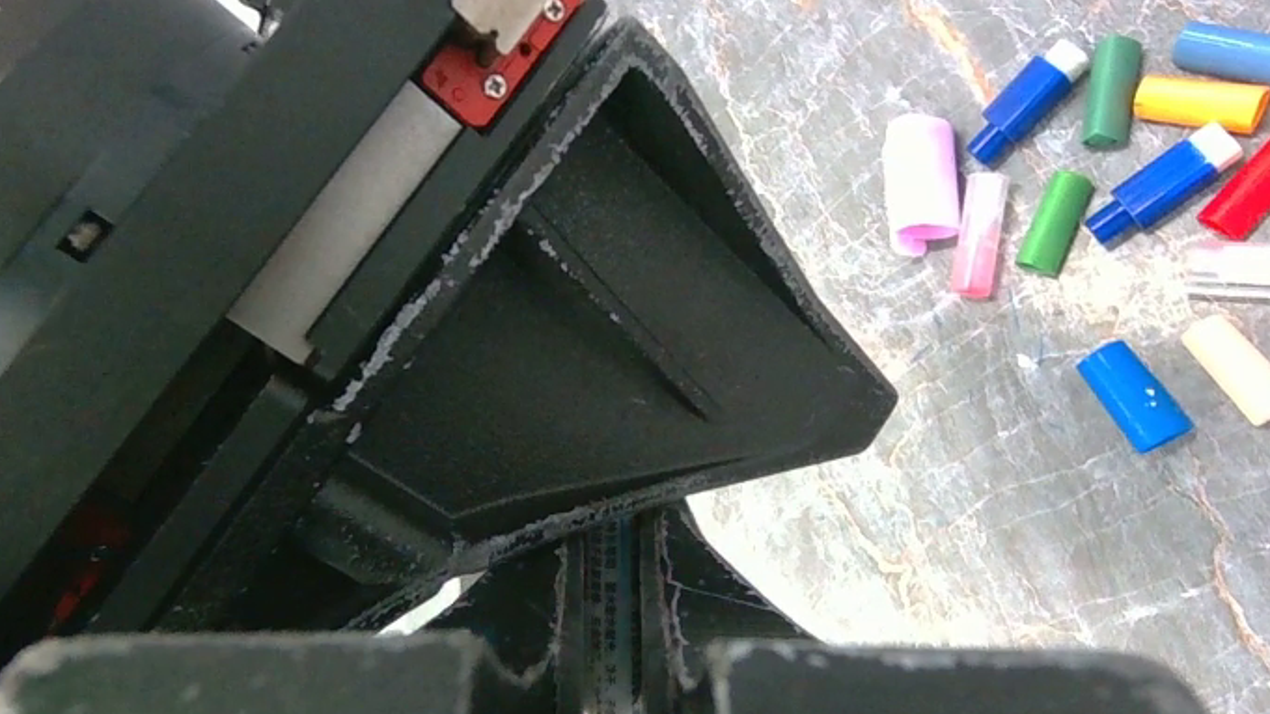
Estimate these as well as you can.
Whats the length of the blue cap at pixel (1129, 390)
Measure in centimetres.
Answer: Approximately 3.1 cm.
